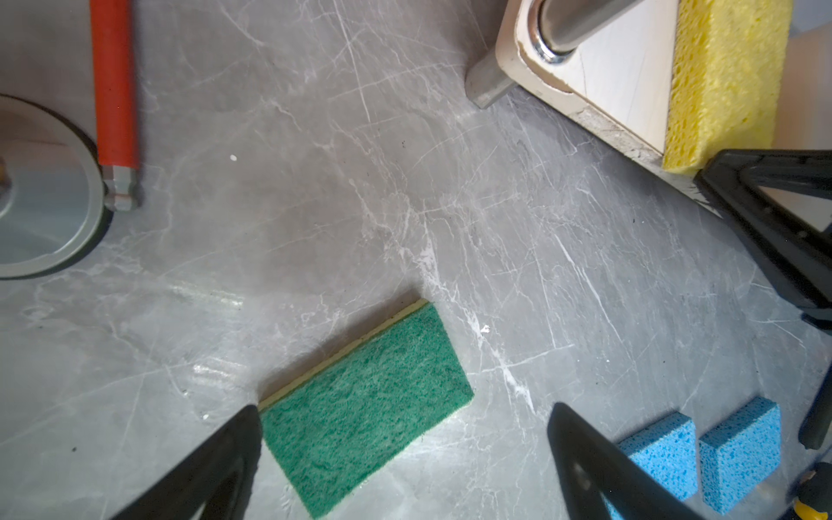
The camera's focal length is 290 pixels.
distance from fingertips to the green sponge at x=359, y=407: 3.3 inches
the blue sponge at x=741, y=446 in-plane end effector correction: 14.2 inches to the right; 8.9 inches down
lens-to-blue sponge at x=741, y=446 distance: 12.4 inches
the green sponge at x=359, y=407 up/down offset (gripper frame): 2.4 inches down
